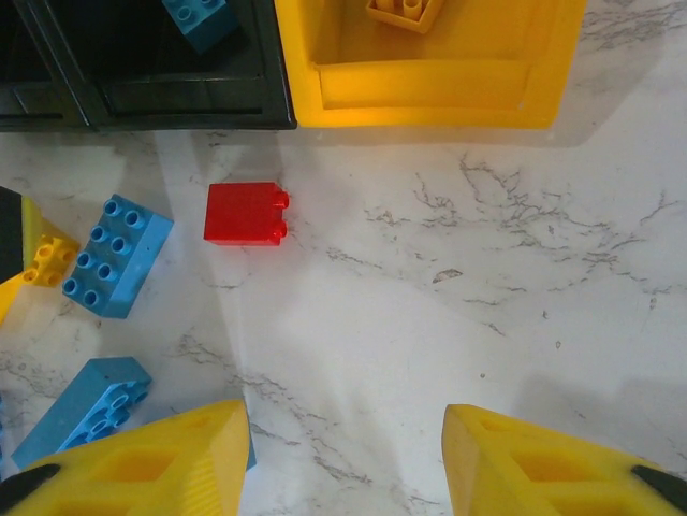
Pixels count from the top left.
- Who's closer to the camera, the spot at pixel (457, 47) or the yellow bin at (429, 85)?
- The yellow bin at (429, 85).
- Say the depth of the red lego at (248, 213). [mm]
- Approximately 222 mm.
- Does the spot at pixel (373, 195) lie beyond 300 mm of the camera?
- No.
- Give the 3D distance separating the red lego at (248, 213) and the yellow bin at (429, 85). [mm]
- Approximately 109 mm.
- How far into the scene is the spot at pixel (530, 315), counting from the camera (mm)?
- Approximately 199 mm.
